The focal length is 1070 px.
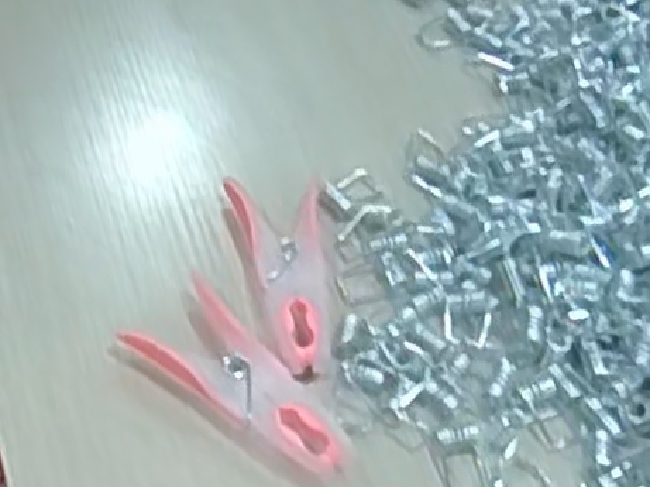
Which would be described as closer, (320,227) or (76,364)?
(76,364)

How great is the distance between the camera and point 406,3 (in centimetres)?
46.4

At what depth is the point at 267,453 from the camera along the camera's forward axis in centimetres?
31.6

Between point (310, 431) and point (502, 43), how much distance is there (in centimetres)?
20.6

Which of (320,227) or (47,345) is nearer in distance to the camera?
(47,345)

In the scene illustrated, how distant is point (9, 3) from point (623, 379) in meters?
0.282

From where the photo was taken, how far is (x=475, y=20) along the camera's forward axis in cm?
45.9

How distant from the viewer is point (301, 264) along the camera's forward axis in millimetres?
358

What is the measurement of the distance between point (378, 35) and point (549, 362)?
6.70 inches

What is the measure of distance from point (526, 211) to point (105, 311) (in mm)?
149

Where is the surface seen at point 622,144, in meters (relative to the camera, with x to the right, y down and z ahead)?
(0.108, -0.036, 0.395)

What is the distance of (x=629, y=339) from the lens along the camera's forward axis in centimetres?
34.5

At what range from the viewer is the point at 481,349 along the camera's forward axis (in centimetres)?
34.8

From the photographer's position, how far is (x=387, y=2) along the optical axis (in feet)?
1.524

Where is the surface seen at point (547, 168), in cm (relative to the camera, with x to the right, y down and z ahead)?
(8.1, -2.7, 39.3)

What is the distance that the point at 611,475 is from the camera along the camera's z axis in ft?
1.069

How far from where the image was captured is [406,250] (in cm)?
37.4

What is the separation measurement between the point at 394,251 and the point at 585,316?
0.222ft

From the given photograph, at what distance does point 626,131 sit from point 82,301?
0.205 metres

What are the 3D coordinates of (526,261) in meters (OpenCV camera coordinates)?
(0.068, 0.006, 0.365)
